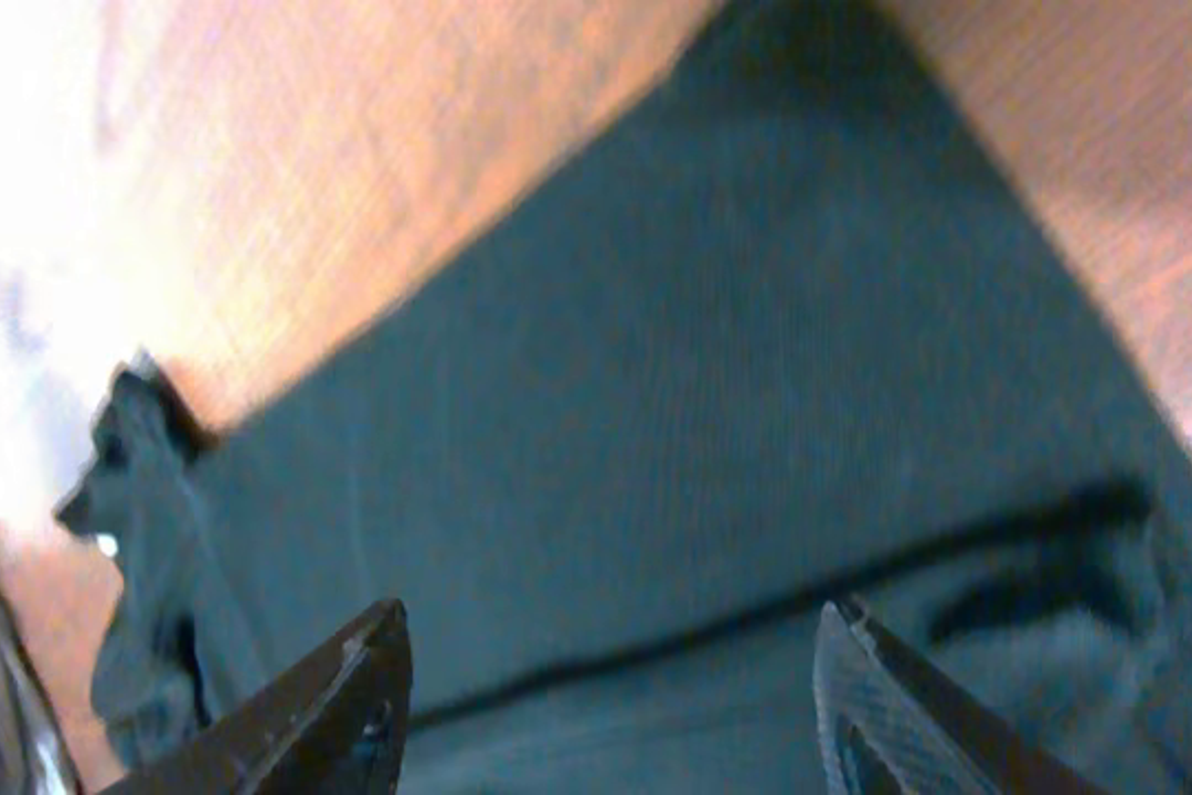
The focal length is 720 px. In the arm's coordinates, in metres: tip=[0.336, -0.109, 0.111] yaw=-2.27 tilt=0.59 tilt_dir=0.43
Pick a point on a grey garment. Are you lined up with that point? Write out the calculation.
Grey garment: at (758, 367)
Going straight down, the gripper lands at: (843, 448)
Gap right in the image ≈ -0.026 m
Gap up in the image ≈ 0.020 m
Image right, in the arm's axes = (cos(yaw), sin(yaw)) = (cos(-2.27), sin(-2.27)) = (-0.644, -0.765)
Image up, in the arm's axes = (-sin(yaw), cos(yaw)) = (0.765, -0.644)
Move = gap right × image right + gap up × image up = -0.026 × (-0.644, -0.765) + 0.020 × (0.765, -0.644) = (0.032, 0.007) m
Goal = tip + move = (0.336, -0.109) + (0.032, 0.007) = (0.368, -0.102) m
Length of the move = √(0.032² + 0.007²) = 0.033 m
Lined up (within 0.02 m)? 0.033 ≥ 0.02, so no
